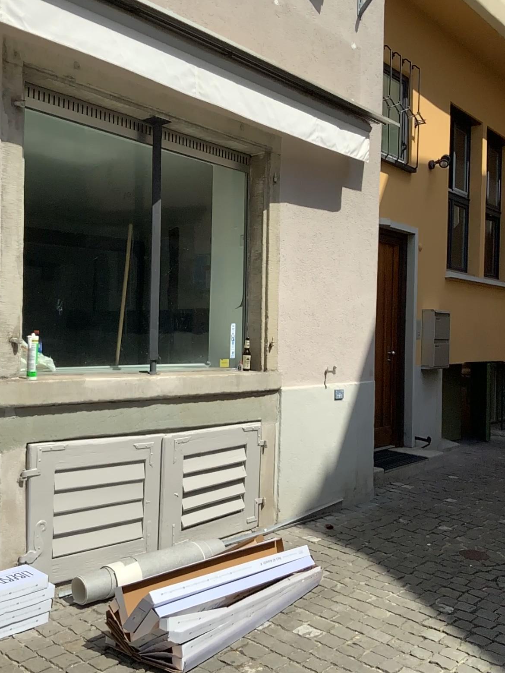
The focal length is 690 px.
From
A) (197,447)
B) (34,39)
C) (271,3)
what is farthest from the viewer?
(271,3)

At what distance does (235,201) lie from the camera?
193 inches

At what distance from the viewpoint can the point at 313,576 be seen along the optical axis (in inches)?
150

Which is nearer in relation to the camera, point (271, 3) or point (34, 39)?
point (34, 39)

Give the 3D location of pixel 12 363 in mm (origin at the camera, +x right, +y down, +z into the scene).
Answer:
(-1163, 130, 3335)

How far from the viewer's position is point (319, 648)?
3.13 meters

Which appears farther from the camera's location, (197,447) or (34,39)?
(197,447)

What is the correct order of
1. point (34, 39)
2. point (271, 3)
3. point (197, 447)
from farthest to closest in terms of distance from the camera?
point (271, 3) → point (197, 447) → point (34, 39)

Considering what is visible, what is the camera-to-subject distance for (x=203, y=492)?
4.36 m

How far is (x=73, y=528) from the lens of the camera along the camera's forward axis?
3.63 metres

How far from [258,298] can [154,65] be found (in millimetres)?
1724

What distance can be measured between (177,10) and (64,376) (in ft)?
7.29

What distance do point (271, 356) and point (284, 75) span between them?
6.31 ft

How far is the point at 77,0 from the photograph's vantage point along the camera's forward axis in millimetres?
3382

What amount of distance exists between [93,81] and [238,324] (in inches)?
75.2

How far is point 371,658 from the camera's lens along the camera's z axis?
10.1 ft

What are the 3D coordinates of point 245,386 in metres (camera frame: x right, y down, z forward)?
(-0.05, 0.33, 4.62)

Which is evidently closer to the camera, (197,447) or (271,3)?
(197,447)

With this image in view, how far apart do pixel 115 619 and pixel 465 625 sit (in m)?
1.72

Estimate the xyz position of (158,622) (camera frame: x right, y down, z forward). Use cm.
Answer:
(-40, 121, 292)

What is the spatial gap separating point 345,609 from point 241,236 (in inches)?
100

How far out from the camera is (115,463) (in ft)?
12.5

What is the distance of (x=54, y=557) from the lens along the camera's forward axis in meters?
3.54
